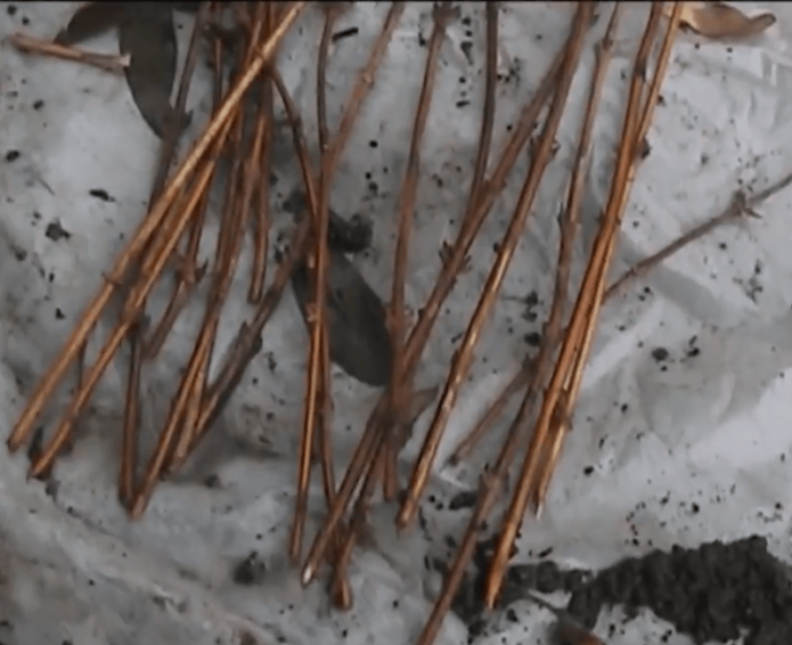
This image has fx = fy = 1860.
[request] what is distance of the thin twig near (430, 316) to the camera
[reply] Approximately 64.4 centimetres.
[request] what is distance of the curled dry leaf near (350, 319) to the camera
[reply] Approximately 66.3 centimetres.
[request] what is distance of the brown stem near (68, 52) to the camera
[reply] Approximately 67.7 centimetres.
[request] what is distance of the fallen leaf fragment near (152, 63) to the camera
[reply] Approximately 68.8 centimetres.
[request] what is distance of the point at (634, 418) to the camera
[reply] Approximately 63.6 centimetres.
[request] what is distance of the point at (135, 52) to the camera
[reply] Approximately 68.8 centimetres.
